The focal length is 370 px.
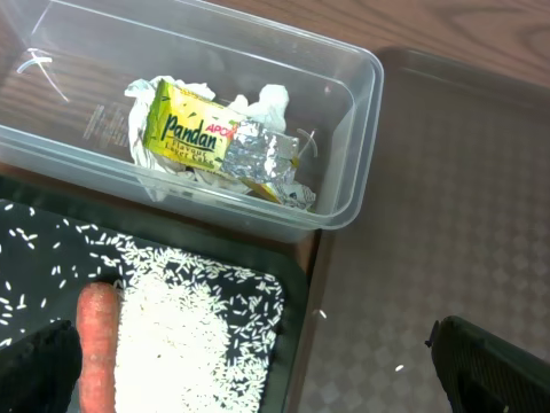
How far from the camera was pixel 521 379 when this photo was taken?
0.066 metres

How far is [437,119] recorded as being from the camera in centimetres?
36.7

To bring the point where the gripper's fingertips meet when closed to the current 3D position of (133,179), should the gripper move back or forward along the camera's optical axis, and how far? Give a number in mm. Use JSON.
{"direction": "forward", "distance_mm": 140}

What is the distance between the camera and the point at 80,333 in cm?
24.4

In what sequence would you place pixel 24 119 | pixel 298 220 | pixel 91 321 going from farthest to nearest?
pixel 24 119 → pixel 91 321 → pixel 298 220

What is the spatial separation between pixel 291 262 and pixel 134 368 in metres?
0.136

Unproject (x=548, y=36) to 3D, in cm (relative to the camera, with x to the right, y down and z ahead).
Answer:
(29.9, -18.7, 42.3)

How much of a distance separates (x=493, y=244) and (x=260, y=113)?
23.1 centimetres

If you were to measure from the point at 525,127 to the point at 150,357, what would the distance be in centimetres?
40.0

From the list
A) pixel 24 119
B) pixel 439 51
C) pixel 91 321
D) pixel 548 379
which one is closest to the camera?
pixel 548 379

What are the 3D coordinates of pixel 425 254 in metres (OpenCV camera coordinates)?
(0.126, 0.040, 0.321)

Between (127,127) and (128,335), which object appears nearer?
(128,335)

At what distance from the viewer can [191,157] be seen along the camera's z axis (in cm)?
27.4

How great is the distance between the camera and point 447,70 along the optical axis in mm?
381

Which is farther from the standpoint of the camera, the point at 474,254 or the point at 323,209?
the point at 474,254

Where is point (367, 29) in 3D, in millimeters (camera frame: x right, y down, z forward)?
(95, -185, 393)

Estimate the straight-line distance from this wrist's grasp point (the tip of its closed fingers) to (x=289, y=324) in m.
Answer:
0.197

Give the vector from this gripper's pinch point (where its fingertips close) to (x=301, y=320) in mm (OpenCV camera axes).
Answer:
(26, 51, 184)

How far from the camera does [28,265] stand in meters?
0.270

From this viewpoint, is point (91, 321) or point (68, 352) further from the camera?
point (91, 321)

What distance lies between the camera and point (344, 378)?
0.920 feet

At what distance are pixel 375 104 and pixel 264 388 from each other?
0.697 feet

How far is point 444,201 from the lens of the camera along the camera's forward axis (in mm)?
339

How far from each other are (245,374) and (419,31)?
378 mm

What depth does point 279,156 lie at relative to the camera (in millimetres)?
301

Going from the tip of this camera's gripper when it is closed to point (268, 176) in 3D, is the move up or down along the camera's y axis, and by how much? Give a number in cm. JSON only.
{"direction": "up", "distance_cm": 5.6}

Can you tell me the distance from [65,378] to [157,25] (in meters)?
0.261
